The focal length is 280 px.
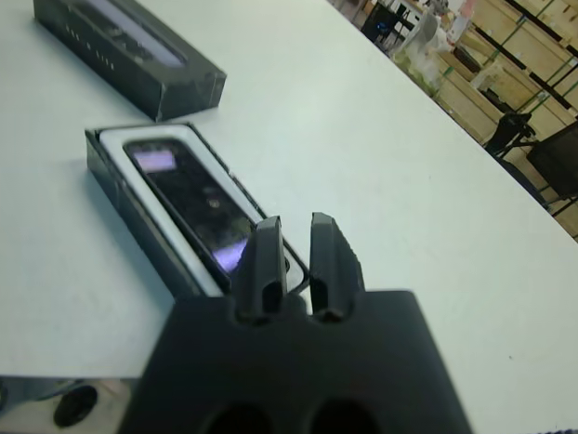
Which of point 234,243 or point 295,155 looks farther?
point 295,155

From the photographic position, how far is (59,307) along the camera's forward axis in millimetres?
93

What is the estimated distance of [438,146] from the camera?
0.40 metres

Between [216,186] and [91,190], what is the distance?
0.172ft

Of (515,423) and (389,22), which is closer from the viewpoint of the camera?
(515,423)

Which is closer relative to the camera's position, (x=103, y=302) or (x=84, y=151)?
(x=103, y=302)

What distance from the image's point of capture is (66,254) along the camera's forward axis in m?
0.10

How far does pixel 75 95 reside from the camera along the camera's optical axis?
0.502ft

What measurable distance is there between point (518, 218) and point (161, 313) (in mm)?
461

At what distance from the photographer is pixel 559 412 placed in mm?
170

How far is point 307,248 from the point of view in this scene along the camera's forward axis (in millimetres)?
160

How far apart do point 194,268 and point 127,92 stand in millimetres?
125

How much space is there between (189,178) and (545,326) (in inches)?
12.57

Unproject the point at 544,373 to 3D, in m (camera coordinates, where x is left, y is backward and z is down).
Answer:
(-0.192, -0.189, 0.117)

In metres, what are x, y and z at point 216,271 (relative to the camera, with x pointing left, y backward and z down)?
(0.027, -0.104, 0.021)

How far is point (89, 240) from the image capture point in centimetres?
11.1

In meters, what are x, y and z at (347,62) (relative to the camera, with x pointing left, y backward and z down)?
(-0.090, -0.438, -0.239)

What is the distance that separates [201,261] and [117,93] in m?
0.13

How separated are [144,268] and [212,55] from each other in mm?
211

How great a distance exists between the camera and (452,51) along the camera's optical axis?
2.38 meters

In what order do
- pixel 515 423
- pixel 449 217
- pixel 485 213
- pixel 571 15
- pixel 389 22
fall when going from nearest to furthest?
1. pixel 515 423
2. pixel 449 217
3. pixel 485 213
4. pixel 571 15
5. pixel 389 22

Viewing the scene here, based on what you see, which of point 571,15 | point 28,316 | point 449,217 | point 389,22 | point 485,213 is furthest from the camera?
point 389,22

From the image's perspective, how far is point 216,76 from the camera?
18.4 centimetres
